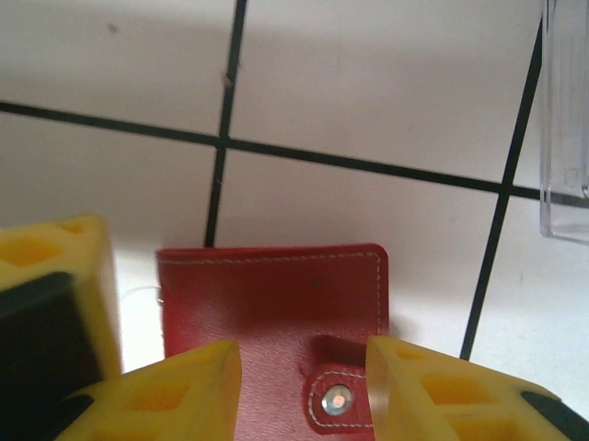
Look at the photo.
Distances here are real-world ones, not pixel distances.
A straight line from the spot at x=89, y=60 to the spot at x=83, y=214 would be 5.3 cm long.
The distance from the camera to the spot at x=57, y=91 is 12.5 cm.
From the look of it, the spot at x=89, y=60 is 12.3 cm from the camera.
